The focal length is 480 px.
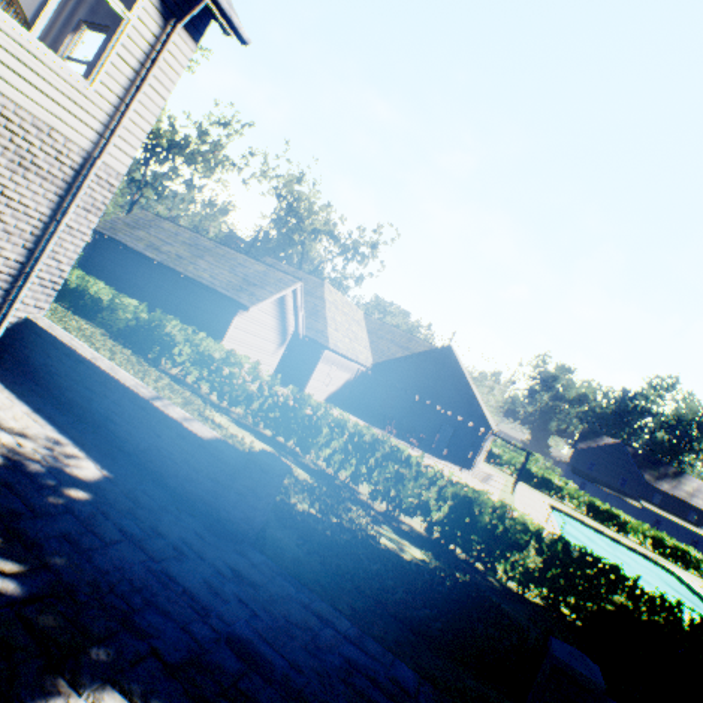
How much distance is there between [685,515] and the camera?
3028 inches

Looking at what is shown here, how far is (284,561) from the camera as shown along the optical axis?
6127 mm

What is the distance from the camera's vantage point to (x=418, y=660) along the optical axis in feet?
18.2

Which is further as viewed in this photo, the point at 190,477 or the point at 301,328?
the point at 301,328

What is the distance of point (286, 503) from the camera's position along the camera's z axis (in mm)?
9010

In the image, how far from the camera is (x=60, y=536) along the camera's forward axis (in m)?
4.33

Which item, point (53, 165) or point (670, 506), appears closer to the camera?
point (53, 165)

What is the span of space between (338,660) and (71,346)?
5627 millimetres

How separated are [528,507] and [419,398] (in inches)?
390

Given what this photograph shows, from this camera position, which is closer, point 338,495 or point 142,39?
point 142,39

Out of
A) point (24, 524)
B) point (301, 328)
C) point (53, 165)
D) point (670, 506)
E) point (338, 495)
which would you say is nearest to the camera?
point (24, 524)

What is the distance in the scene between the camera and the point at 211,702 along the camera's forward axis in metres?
3.52

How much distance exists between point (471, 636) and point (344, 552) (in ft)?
8.08

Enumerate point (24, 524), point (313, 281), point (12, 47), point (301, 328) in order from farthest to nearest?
point (313, 281)
point (301, 328)
point (12, 47)
point (24, 524)

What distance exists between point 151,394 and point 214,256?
59.7 ft

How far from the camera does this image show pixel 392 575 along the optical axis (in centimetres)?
845

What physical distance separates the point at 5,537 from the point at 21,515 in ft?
1.25

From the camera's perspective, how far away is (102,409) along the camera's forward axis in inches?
269

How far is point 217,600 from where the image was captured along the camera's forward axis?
4.61 metres

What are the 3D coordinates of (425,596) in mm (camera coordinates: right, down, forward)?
(1326, 4343, 9116)

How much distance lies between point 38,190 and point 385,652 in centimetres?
757

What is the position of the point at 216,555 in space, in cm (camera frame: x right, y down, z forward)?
(-144, 213, 532)

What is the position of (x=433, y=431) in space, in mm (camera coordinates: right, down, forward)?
(6132, 5844, 36993)
